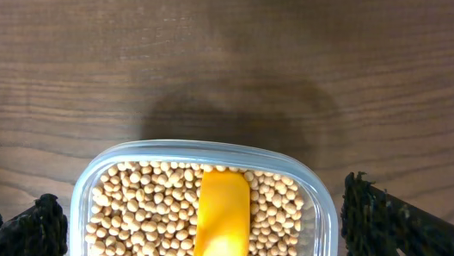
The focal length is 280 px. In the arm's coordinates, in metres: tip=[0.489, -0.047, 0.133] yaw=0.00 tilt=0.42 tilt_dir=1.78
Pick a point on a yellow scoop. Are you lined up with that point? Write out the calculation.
Yellow scoop: pixel (220, 251)
Going straight down, the gripper lands at: (206, 166)
Error right in the image ≈ 0.009 m
Error up in the image ≈ -0.046 m
Image right, in the arm's axes = (cos(yaw), sin(yaw)) = (cos(0.00), sin(0.00)) = (1.000, 0.000)
Image up, in the arm's axes = (-sin(yaw), cos(yaw)) = (0.000, 1.000)
Move = error right * image right + error up * image up = 0.009 * (1.000, 0.000) + (-0.046) * (0.000, 1.000) = (0.009, -0.046) m
Goal = tip + move = (0.489, -0.047) + (0.009, -0.046) = (0.498, -0.093) m
Distance to move = sqrt(0.009^2 + (-0.046)^2) = 0.047 m
Lined up (within 0.02 m)? 0.047 >= 0.02, so no
